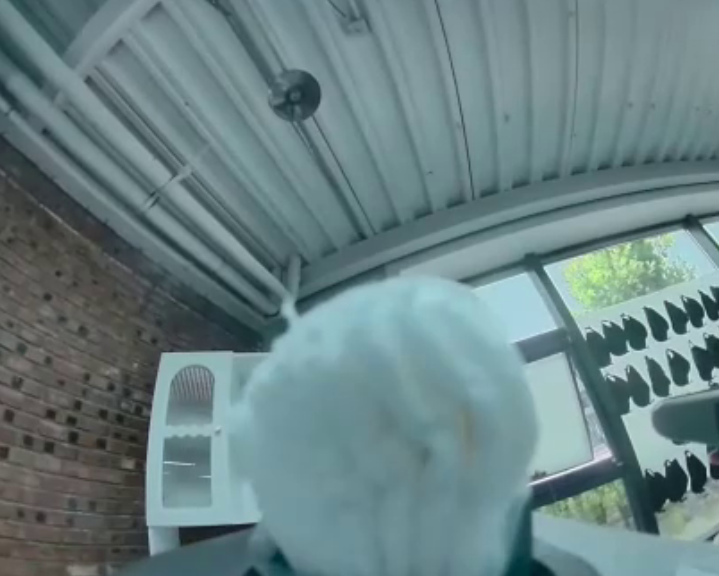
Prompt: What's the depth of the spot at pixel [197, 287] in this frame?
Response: ~1635 millimetres

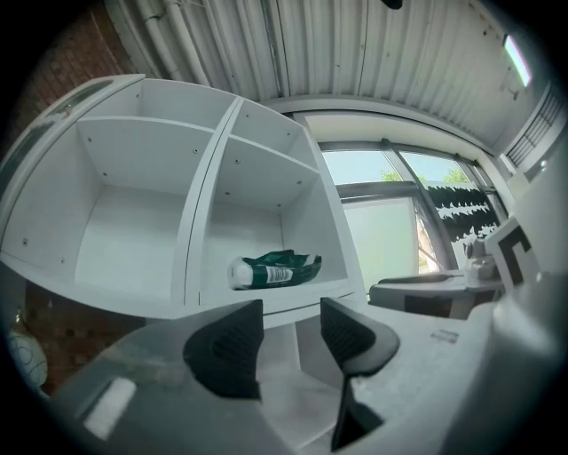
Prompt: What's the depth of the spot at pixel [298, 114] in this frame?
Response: ~1007 millimetres

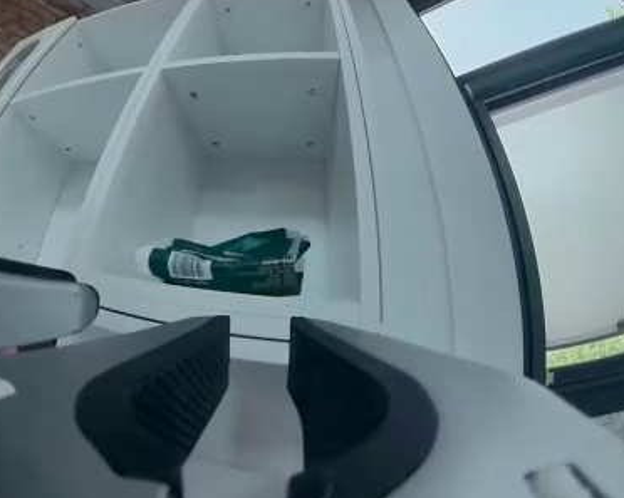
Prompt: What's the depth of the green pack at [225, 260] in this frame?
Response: ~216 millimetres

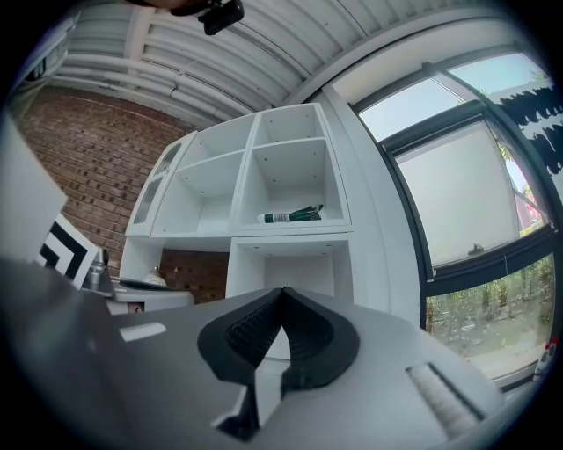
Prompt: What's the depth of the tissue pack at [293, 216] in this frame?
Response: ~319 millimetres

